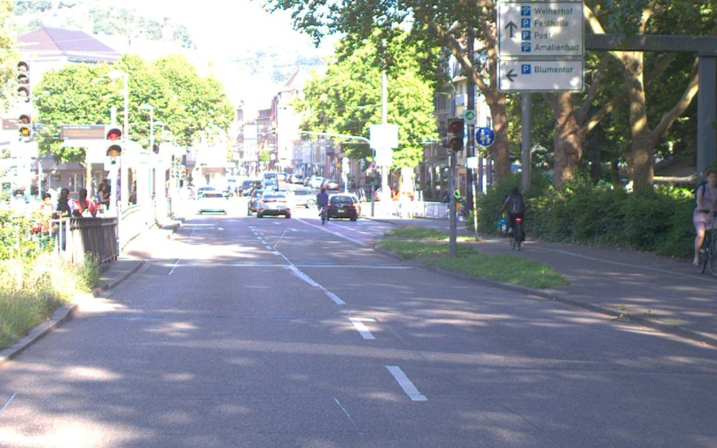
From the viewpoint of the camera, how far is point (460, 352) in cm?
1913

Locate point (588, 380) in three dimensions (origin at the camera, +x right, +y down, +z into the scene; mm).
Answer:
(1917, 1296, 16690)

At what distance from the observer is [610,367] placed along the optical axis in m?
18.1

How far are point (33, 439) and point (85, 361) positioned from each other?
5203 millimetres

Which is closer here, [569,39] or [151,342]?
[151,342]

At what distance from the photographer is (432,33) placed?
230 ft

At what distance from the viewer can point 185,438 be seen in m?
12.3

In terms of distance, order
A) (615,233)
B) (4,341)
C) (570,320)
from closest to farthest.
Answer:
(4,341) < (570,320) < (615,233)

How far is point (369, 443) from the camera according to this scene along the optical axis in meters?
12.2

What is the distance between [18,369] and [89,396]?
1.98m

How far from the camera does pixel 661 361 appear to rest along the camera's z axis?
18870 mm

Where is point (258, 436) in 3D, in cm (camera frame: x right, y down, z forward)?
(-63, 132, 1248)

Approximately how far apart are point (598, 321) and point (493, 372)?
6685 mm

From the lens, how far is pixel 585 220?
55.0m

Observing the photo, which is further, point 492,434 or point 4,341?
point 4,341

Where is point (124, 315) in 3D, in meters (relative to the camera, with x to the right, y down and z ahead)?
(-2.78, 1.08, 23.53)

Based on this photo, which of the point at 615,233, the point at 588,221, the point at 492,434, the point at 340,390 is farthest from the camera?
the point at 588,221

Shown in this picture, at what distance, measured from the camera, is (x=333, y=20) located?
63.7 m

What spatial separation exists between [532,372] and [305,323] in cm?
573

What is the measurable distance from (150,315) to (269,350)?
187 inches

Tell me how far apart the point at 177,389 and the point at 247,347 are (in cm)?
400

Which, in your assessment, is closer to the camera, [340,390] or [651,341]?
[340,390]

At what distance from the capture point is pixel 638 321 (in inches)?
941
